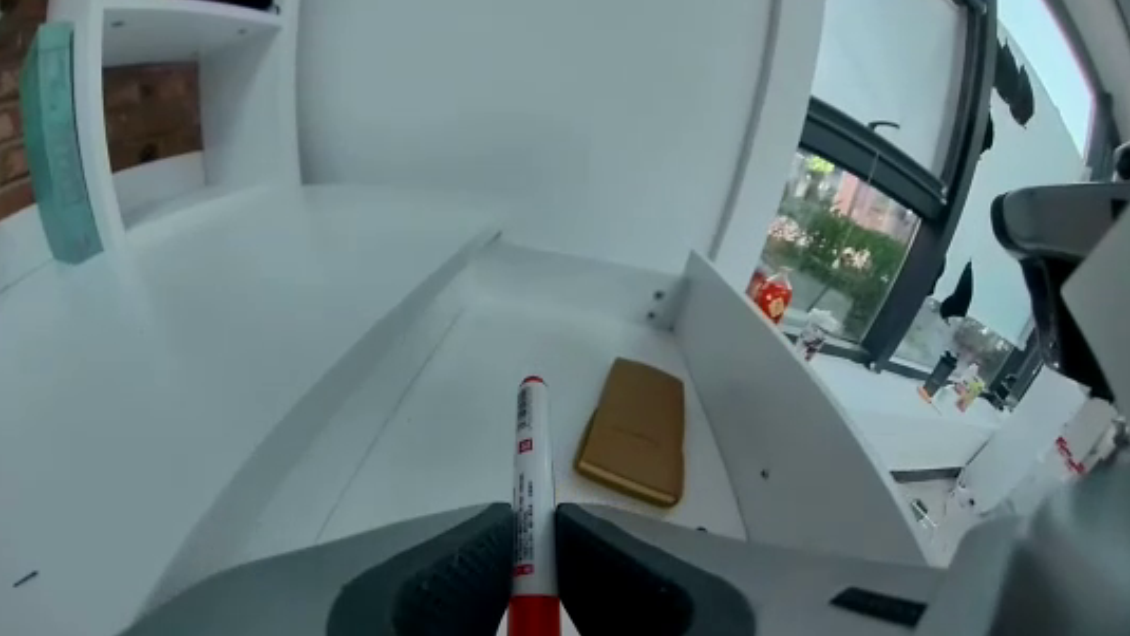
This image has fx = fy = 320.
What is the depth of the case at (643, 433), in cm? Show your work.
True size ≈ 7.9 cm
Opposite edges: (591, 412), (684, 449)
Size in the image = √((684 - 591)² + (449 - 412)²) = 100 px
Distance from the camera = focal length × true size / size in the image = 320 × 7.9 / 100 = 25.3 cm
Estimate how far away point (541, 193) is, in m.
0.535
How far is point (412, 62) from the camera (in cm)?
41.0
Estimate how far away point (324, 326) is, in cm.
12.0
